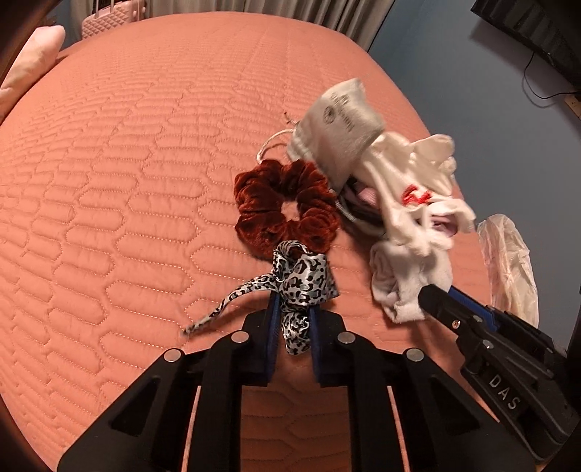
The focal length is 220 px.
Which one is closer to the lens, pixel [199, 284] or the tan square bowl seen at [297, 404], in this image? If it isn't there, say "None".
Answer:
None
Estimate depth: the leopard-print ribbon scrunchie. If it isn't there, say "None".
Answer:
Roughly 109 mm
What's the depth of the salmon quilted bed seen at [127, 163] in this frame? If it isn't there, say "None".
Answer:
Roughly 154 mm
